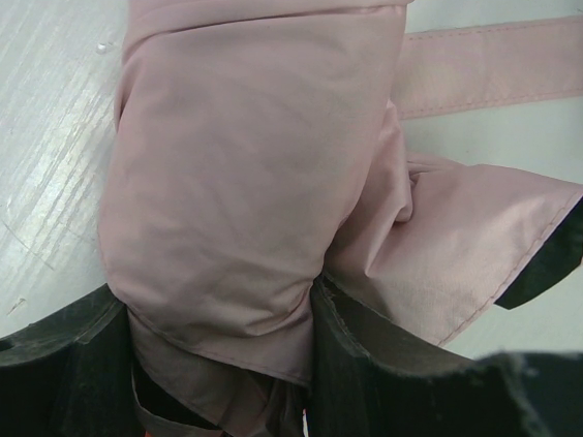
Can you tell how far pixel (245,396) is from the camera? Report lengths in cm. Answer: 11.7
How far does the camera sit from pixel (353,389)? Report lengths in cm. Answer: 6.6
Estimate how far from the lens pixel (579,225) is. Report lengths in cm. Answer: 11.2
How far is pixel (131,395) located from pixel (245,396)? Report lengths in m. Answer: 0.030
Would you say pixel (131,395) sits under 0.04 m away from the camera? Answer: nope
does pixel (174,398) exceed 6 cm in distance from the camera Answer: yep
